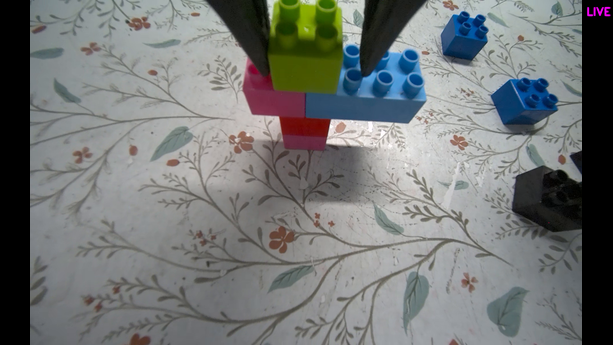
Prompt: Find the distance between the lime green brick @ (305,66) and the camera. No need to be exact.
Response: 8 centimetres

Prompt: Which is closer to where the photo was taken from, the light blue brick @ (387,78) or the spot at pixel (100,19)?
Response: the light blue brick @ (387,78)

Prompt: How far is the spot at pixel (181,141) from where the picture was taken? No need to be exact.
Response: 15 centimetres

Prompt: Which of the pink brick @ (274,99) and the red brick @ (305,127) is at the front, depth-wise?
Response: the pink brick

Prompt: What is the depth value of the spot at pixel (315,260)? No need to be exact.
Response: 12 centimetres

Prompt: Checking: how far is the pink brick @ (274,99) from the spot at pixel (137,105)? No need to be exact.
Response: 13 centimetres

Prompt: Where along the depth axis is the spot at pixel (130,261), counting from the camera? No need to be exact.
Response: 12 centimetres

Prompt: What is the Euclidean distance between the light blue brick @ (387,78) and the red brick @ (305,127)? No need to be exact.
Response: 5 centimetres

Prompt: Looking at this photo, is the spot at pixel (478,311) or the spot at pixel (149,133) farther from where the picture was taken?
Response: the spot at pixel (149,133)

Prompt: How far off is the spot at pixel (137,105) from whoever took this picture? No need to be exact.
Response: 16 centimetres

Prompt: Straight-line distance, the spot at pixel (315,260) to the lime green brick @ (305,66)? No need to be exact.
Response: 10 centimetres

